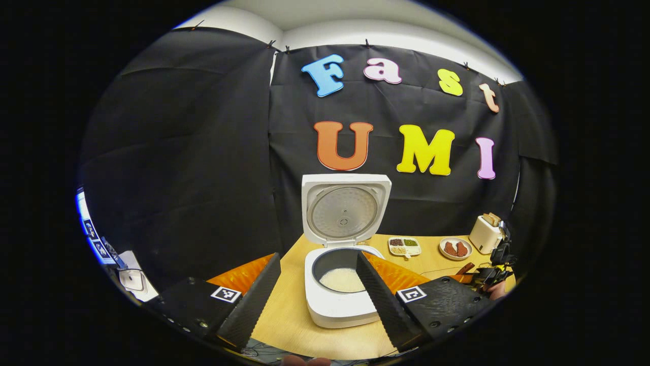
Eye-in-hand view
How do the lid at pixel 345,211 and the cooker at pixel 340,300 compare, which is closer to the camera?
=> The cooker
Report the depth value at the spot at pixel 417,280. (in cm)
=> Around 7.9cm
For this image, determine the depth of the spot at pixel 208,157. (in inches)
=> Around 22.2in
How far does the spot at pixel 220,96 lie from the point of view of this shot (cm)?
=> Around 52.7cm
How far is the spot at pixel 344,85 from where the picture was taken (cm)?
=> Around 73.7cm
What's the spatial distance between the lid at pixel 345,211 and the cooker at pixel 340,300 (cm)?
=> Around 24.9cm
